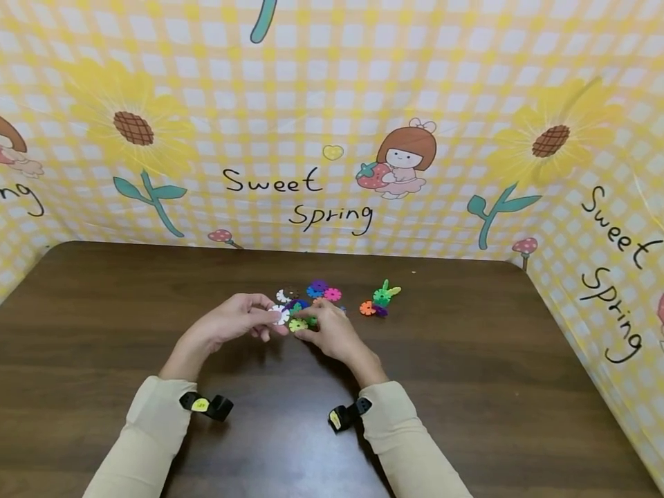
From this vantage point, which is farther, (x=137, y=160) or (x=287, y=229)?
(x=287, y=229)

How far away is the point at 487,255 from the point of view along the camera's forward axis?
2.483ft

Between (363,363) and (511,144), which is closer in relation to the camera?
(363,363)

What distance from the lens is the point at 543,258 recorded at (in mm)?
693

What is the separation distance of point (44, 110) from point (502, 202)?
0.754 metres

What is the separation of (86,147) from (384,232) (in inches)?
21.15

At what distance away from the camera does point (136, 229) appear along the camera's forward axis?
0.657 meters

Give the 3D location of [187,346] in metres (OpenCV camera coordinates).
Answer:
(-0.175, 0.131, 0.400)

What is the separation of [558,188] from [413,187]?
265 mm

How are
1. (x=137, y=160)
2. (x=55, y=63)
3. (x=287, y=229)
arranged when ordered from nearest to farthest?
(x=55, y=63), (x=137, y=160), (x=287, y=229)

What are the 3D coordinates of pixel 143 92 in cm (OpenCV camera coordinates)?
(-24.4, -22.5, 42.4)

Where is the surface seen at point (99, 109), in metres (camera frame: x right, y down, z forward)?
(-0.324, -0.215, 0.453)

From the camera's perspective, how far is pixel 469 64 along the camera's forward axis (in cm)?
44.2

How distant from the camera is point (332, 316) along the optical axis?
20.60 inches

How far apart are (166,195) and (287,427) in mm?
466

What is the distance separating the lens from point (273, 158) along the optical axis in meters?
0.518

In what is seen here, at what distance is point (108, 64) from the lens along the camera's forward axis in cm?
40.0

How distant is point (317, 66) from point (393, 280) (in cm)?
45.1

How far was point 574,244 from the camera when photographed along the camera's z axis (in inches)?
24.29

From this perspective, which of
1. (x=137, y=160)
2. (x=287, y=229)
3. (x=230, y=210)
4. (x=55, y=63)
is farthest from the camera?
(x=287, y=229)

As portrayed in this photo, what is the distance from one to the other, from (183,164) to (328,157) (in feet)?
0.746

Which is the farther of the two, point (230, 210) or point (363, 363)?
point (230, 210)

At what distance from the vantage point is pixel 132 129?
474 mm
